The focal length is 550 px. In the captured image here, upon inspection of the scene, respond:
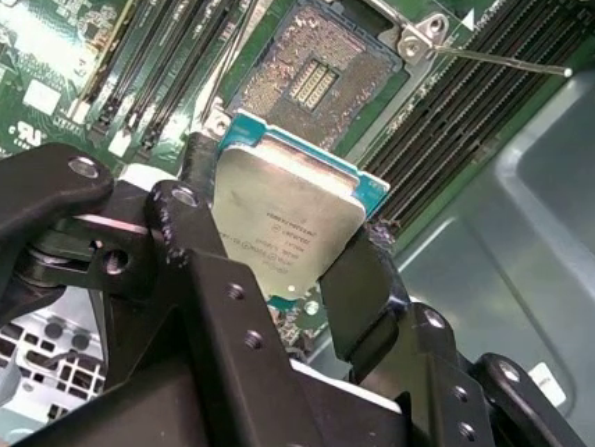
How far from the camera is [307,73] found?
233mm

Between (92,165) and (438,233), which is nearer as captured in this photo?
(92,165)

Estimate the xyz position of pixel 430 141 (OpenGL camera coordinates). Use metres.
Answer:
(0.059, 0.036, -0.253)

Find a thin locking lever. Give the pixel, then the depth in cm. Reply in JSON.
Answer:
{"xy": [501, 60], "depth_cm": 20.0}

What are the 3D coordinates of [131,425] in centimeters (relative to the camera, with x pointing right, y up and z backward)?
(-2.0, -2.4, -6.3)

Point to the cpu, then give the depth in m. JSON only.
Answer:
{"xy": [281, 205], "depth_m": 0.146}

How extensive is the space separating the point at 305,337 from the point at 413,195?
10.2 centimetres

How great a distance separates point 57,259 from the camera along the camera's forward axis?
0.329 ft

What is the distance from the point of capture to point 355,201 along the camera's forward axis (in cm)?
14.7

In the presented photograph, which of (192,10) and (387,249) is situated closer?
(387,249)

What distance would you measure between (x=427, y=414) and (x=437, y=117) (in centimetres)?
18.1

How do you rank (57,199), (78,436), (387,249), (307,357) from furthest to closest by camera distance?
1. (307,357)
2. (387,249)
3. (57,199)
4. (78,436)

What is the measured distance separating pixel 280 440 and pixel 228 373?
0.011 metres

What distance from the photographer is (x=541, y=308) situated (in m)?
0.204

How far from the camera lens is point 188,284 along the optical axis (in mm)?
85

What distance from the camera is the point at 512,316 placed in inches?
8.36

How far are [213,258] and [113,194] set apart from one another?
0.107ft

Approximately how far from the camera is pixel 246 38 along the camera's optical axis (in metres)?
0.224

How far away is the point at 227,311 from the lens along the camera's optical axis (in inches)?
3.15
